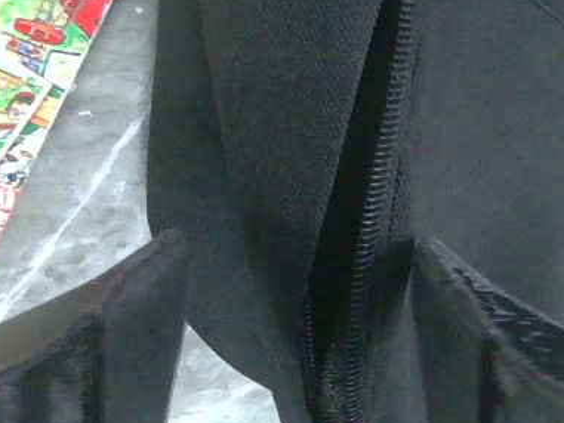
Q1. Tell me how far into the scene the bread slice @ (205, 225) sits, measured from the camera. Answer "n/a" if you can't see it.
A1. n/a

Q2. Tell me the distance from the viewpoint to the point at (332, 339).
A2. Approximately 136 millimeters.

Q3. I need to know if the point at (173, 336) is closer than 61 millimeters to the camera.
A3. No.

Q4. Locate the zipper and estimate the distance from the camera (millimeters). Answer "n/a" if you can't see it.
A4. (384, 145), 124 millimeters

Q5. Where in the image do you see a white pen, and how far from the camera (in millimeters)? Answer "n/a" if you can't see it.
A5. n/a

